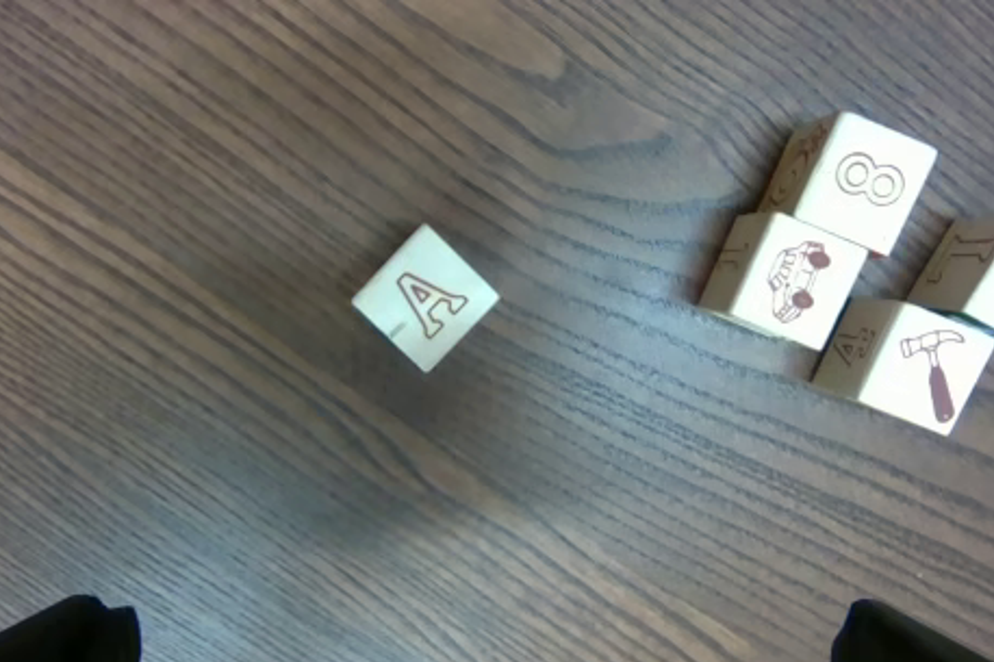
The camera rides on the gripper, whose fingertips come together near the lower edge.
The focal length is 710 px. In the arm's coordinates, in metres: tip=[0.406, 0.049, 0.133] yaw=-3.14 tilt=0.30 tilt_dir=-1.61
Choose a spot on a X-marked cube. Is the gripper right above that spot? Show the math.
X-marked cube: pixel (424, 300)
Where the gripper would land: (450, 431)
Error right in the picture ~ -0.008 m
Error up in the picture ~ 0.043 m
Picture right, in the arm's axes = (cos(yaw), sin(yaw)) = (cos(-3.14), sin(-3.14)) = (-1.000, -0.002)
Picture up, in the arm's axes = (-sin(yaw), cos(yaw)) = (0.002, -1.000)
Move = error right * picture right + error up * picture up = -0.008 * (-1.000, -0.002) + 0.043 * (0.002, -1.000) = (0.008, -0.043) m
Target = tip + move = (0.406, 0.049) + (0.008, -0.043) = (0.414, 0.006) m
Distance to move = sqrt(0.008**2 + (-0.043)**2) = 0.044 m
Lined up (within 0.02 m)? 0.044 >= 0.02, so no
